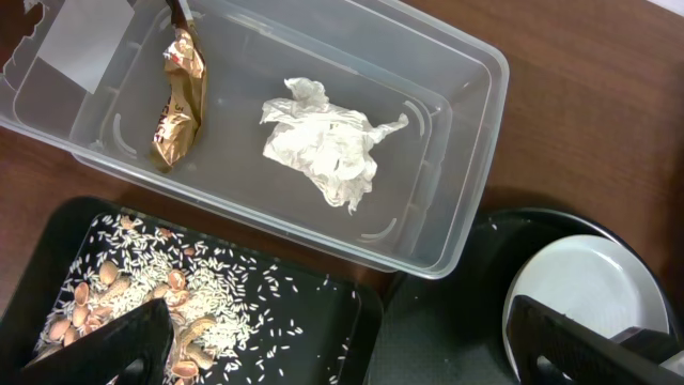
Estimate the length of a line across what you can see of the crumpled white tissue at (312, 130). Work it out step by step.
Actual size ≈ 11.1 cm
Endpoints: (264, 104), (376, 164)
Size in pixels = √((376 - 264)² + (164 - 104)²) = 127 px
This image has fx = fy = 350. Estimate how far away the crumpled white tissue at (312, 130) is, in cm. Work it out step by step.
Depth = focal length · actual size / size in pixels = 350 · 11.1 / 127 = 30.6 cm
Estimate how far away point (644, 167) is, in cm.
41.5
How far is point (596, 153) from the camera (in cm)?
40.6
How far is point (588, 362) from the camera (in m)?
0.066
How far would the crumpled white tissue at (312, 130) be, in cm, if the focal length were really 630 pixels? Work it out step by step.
Depth = focal length · actual size / size in pixels = 630 · 11.1 / 127 = 55.1 cm
